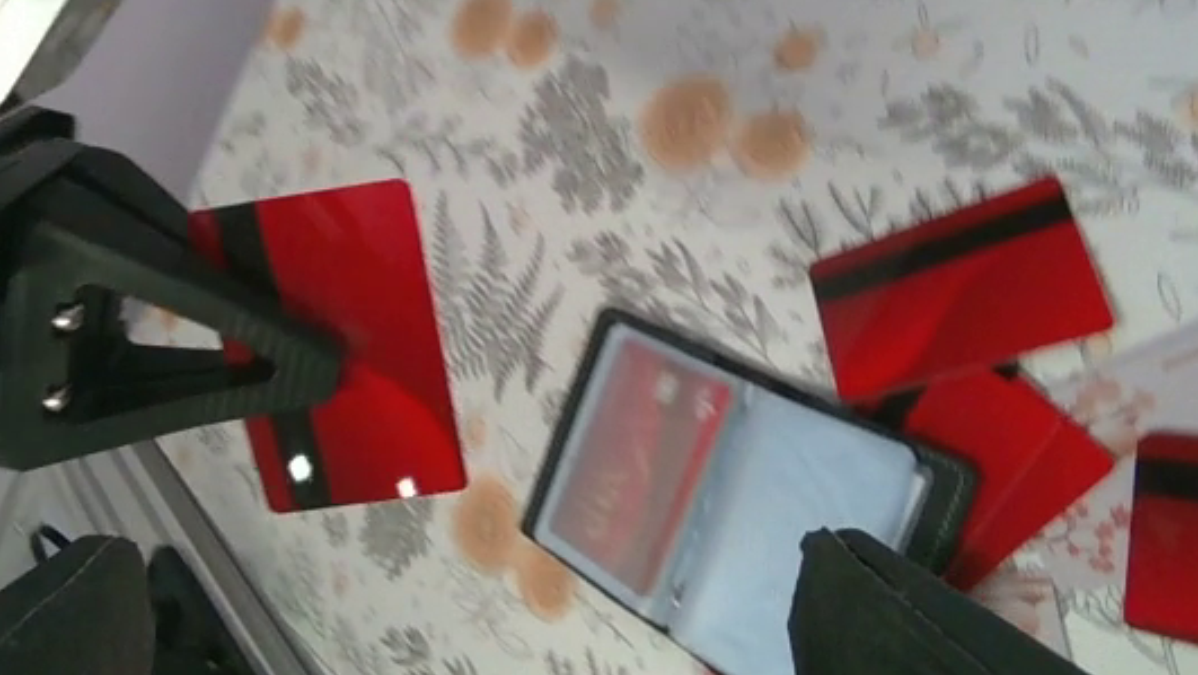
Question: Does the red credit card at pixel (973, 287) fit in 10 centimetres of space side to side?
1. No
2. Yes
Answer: 2.

